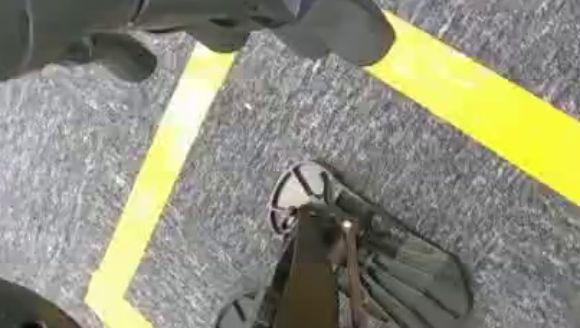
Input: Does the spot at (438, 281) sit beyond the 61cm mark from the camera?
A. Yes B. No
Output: B. No
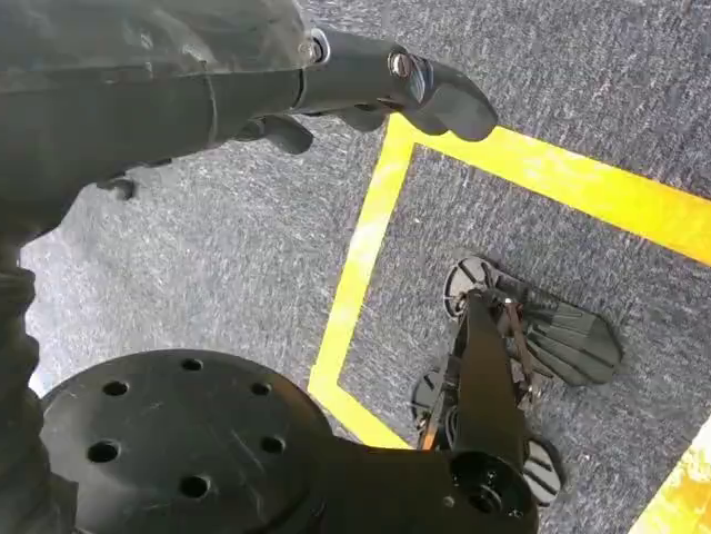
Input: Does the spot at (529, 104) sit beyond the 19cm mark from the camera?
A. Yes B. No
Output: A. Yes
